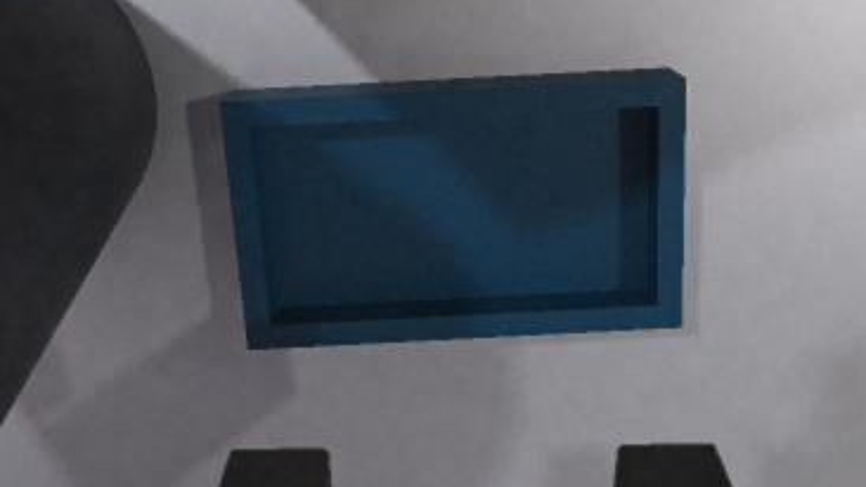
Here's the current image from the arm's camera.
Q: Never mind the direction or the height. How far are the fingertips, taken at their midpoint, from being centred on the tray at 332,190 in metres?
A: 0.010
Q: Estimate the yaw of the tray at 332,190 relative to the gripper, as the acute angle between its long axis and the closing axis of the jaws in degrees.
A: 3
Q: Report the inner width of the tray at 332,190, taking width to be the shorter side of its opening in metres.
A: 0.031
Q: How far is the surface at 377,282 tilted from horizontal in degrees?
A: 0
